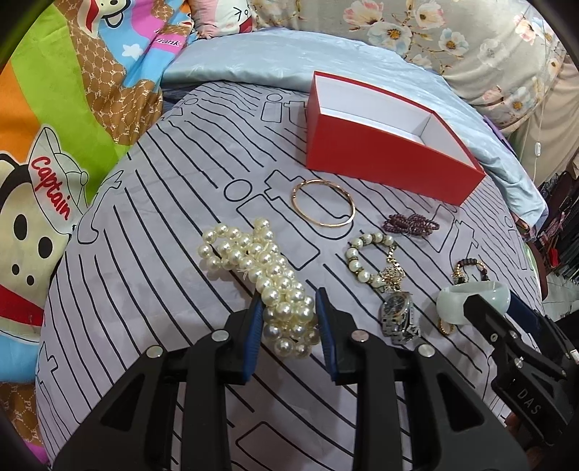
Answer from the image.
- How far does the surface at (x=324, y=393) lie from the point of view of this shot?
- around 12.1 cm
- How far into the scene is the surface at (x=281, y=375), counting from the camera?
- around 12.6 cm
- Of the two, the surface at (x=425, y=184) and the surface at (x=245, y=239), which one is farther back?
- the surface at (x=425, y=184)
- Give me the range from the camera to the surface at (x=279, y=219).
- around 19.0 cm
